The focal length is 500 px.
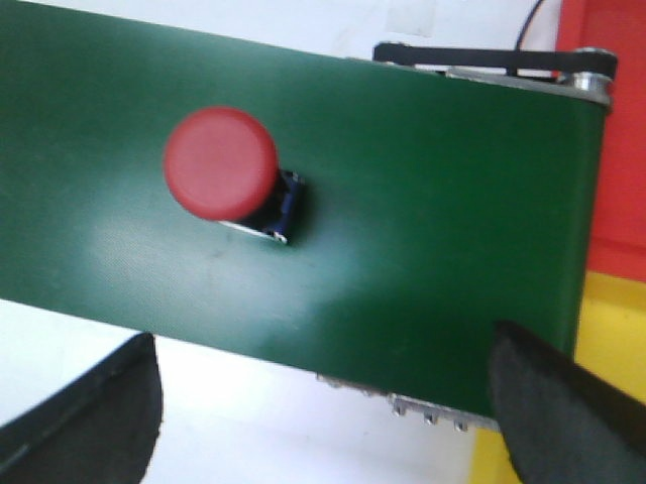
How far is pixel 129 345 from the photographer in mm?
103

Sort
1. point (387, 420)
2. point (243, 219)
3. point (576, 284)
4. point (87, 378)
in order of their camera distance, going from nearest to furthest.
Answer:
point (87, 378), point (243, 219), point (576, 284), point (387, 420)

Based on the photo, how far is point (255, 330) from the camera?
0.227 meters

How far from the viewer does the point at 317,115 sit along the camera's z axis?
239 millimetres

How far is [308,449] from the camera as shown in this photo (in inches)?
11.27

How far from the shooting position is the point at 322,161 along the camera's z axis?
23.6cm

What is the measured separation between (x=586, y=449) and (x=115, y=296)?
20.6 cm

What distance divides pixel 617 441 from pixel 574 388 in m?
0.014

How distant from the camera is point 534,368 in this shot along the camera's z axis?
93mm

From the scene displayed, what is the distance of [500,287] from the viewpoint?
8.81 inches

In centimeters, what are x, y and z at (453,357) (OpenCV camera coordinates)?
(5.9, 5.6, 22.1)

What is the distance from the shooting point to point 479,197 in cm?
23.0

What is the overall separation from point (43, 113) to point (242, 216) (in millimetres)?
158

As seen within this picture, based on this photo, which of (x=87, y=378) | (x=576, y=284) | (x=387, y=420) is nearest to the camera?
(x=87, y=378)

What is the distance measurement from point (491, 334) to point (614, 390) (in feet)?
0.475

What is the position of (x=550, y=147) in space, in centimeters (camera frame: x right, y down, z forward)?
(10.6, -3.8, 23.1)

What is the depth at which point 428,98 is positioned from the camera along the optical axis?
23.7cm

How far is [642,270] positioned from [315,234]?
17.1cm

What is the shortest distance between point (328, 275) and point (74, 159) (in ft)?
0.444

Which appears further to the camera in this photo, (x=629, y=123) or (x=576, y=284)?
(x=629, y=123)

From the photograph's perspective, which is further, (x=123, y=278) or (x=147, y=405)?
(x=123, y=278)

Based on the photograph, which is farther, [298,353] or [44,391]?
[44,391]

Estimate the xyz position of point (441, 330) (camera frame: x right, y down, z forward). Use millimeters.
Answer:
(55, 45, 223)
